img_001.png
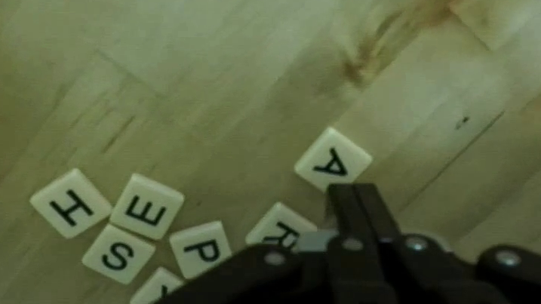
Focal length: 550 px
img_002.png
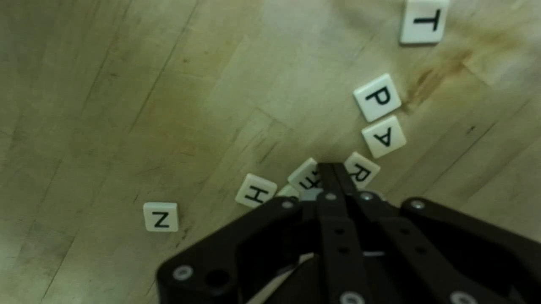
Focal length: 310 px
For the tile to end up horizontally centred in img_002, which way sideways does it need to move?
Left.
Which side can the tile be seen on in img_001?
Left.
